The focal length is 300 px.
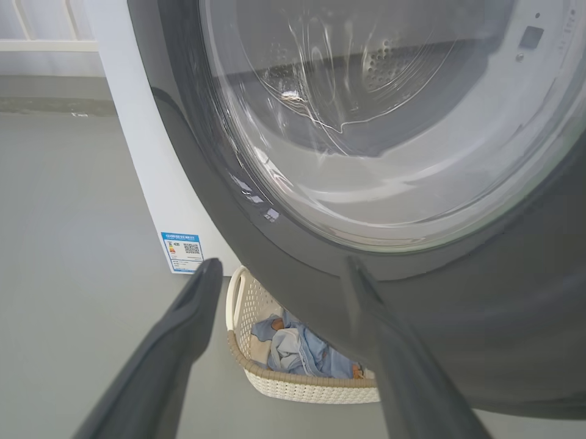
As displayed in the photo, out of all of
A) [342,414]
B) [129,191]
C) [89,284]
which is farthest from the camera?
[129,191]

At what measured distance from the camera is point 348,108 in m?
0.407

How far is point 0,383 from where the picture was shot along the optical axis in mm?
422

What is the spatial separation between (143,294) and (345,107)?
47.7 centimetres

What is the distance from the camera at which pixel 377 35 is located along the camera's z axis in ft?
1.157

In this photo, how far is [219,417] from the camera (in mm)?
421

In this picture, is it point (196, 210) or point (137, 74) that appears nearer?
point (137, 74)

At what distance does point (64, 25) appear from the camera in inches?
35.91

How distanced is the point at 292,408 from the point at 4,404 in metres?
0.411

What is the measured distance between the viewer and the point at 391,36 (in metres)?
0.352

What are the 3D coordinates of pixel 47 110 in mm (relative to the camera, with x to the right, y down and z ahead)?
(-883, -393, 1031)

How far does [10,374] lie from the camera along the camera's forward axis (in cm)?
43.3

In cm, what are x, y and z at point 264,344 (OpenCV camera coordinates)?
(-4.5, 19.6, 47.4)

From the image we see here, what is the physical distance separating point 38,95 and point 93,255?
0.798 meters

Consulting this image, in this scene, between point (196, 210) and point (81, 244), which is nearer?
point (196, 210)

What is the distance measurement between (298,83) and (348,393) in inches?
15.41

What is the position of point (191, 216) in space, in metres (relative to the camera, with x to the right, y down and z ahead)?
(-0.159, -0.004, 0.469)

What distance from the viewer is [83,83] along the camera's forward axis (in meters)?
1.071

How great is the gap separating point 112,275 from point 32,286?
0.143 m

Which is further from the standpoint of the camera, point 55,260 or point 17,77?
point 17,77

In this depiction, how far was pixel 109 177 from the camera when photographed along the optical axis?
800mm

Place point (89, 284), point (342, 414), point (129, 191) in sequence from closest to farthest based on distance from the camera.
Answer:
point (342, 414) → point (89, 284) → point (129, 191)
